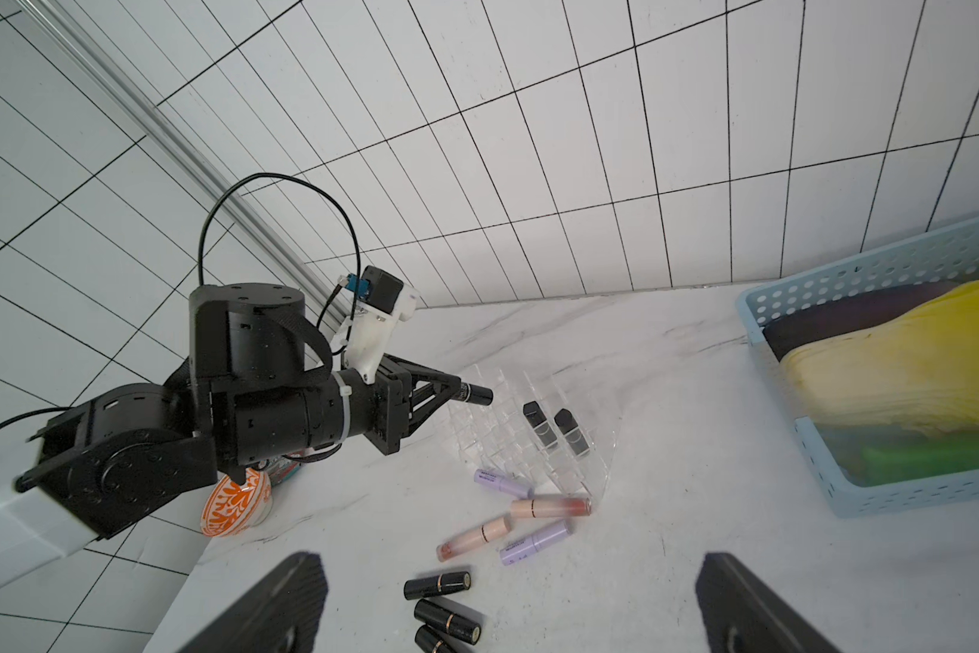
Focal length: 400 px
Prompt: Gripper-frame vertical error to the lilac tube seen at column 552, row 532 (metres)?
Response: 0.280 metres down

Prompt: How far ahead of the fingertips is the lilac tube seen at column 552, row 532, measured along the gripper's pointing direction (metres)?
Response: 0.245 metres

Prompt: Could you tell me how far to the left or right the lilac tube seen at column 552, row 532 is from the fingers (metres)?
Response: 0.044 metres to the right

